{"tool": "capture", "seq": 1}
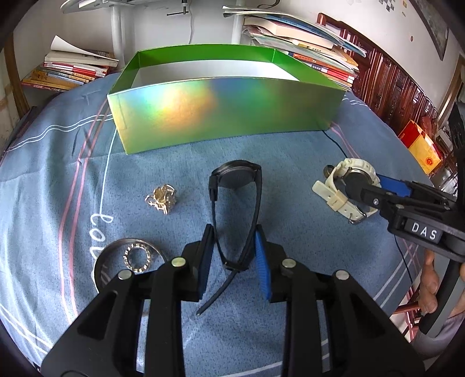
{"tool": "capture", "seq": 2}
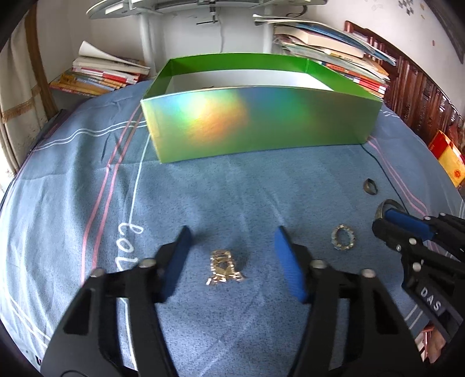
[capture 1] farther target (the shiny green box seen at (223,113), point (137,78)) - Point (137,78)
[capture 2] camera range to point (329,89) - 248 mm
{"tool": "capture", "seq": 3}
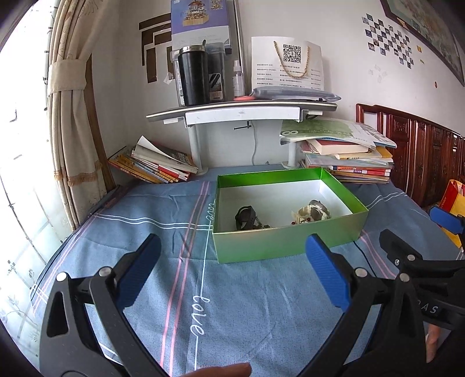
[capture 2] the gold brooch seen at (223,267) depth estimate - 109 mm
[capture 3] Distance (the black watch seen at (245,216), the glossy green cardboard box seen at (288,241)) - 113 mm
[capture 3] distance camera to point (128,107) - 592 mm
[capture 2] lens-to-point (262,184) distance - 158 mm
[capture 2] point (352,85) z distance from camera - 193 mm
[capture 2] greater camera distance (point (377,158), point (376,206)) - Point (377,158)
